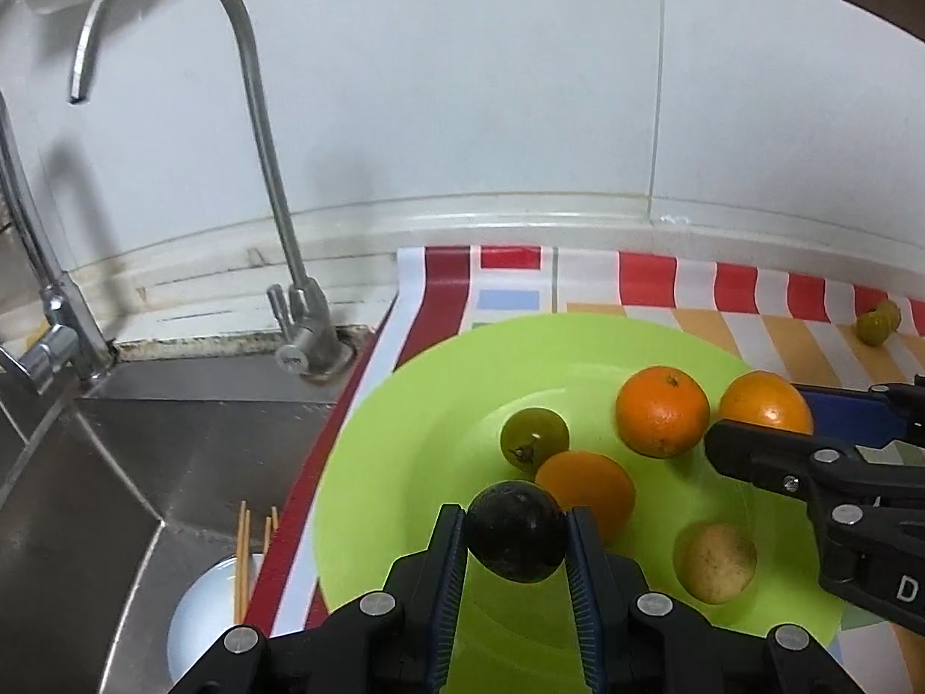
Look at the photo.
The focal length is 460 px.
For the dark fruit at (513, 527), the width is three centimetres.
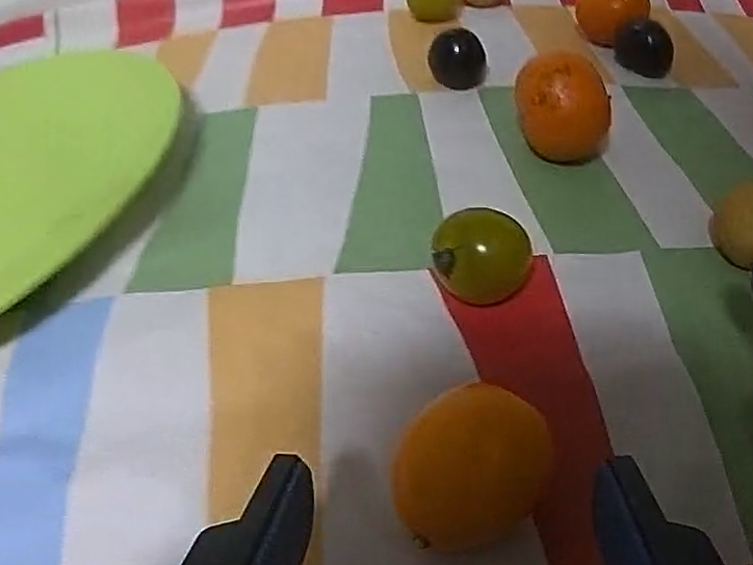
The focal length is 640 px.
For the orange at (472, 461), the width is four centimetres.
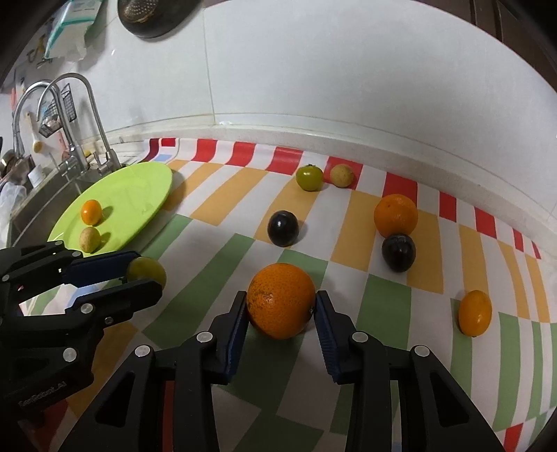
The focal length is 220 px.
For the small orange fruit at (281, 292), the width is four centimetres.
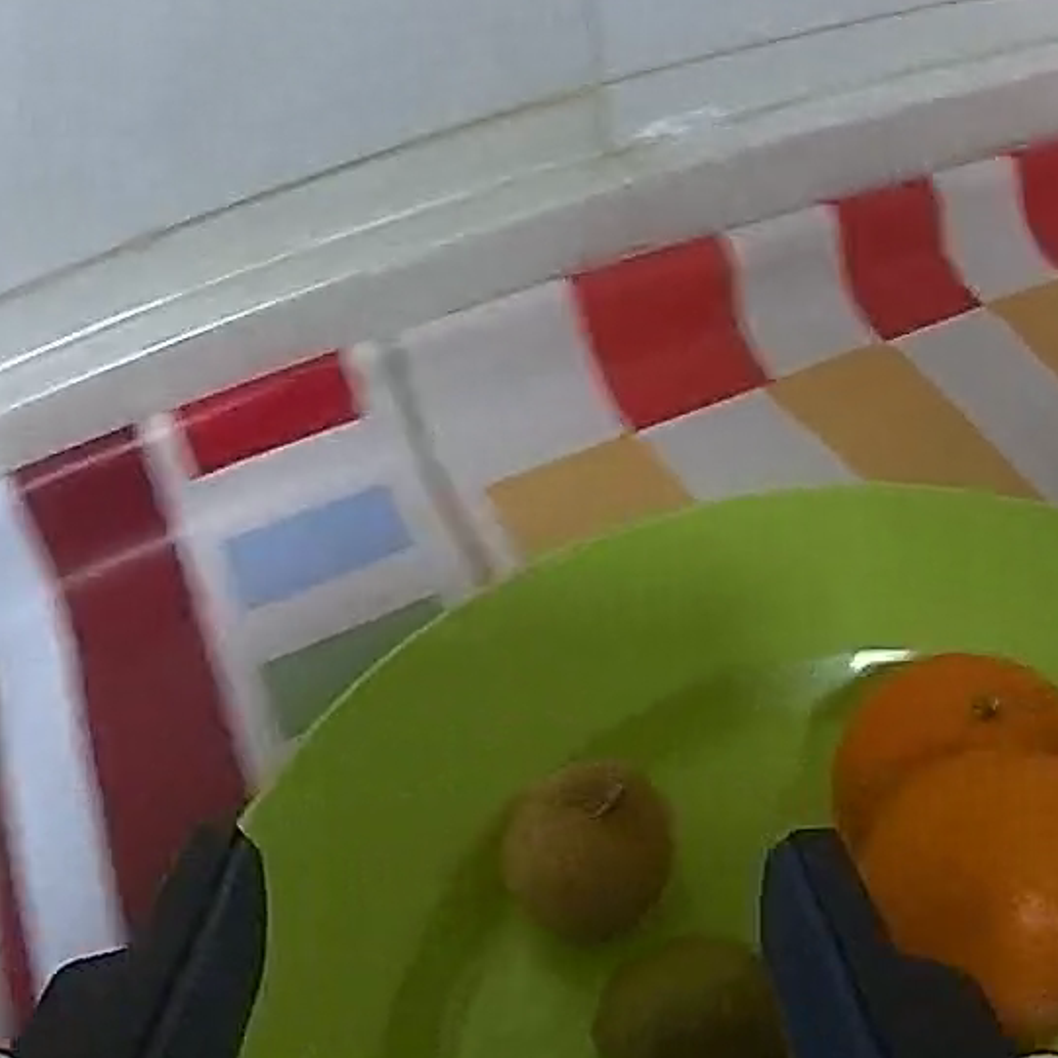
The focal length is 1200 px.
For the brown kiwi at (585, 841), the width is three centimetres.
